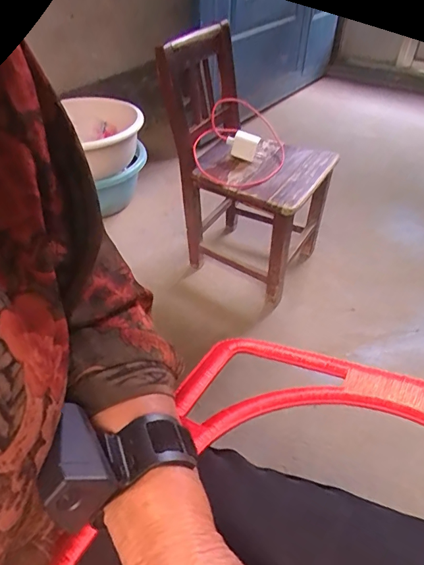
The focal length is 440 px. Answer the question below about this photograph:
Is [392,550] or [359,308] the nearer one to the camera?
[392,550]

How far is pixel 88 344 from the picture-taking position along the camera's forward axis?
306mm

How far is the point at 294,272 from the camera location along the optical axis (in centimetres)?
139.1

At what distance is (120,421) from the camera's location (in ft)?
0.902

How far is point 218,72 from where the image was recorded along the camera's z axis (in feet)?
3.713

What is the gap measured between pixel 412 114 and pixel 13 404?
2268 millimetres

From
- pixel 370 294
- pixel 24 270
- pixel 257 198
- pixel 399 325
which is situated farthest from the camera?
pixel 370 294

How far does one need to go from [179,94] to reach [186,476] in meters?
0.887

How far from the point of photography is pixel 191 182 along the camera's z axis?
3.586 ft

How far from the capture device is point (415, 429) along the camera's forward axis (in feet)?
1.128

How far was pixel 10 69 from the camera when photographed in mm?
215

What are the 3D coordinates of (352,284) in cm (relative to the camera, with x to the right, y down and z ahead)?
(42.4, 0.5, 131.8)

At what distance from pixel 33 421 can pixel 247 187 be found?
0.908m

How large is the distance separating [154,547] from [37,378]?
104 mm

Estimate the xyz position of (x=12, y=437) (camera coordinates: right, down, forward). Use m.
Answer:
(-0.091, 0.070, 0.198)

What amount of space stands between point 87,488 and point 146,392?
3.26 inches

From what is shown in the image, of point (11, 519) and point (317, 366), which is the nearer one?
point (11, 519)

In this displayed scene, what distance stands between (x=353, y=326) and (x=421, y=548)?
3.210 ft

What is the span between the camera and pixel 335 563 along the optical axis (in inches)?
9.67

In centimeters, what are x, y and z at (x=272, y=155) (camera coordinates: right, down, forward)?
(16.8, -35.2, 120.6)

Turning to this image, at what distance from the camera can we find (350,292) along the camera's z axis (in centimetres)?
129.4

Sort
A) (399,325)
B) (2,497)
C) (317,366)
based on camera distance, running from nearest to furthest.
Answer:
(2,497), (317,366), (399,325)

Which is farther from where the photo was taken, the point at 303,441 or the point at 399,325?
the point at 399,325
